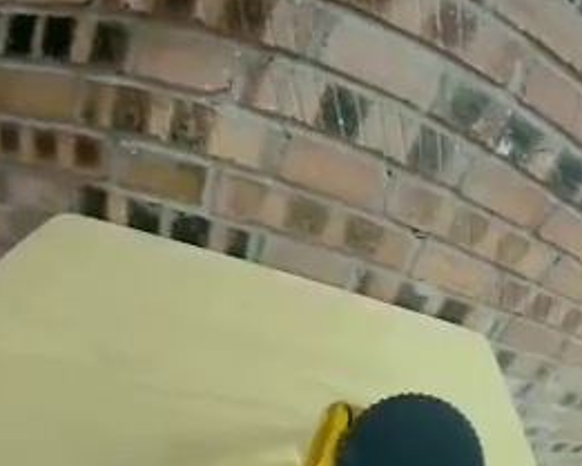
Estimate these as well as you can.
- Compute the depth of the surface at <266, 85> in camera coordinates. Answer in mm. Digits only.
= 371
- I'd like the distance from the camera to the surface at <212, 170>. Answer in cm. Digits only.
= 41.8
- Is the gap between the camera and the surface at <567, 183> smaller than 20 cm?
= No
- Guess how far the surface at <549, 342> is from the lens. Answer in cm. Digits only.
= 41.7
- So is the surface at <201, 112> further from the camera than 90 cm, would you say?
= No
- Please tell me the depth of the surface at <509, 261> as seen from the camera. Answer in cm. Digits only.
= 38.2
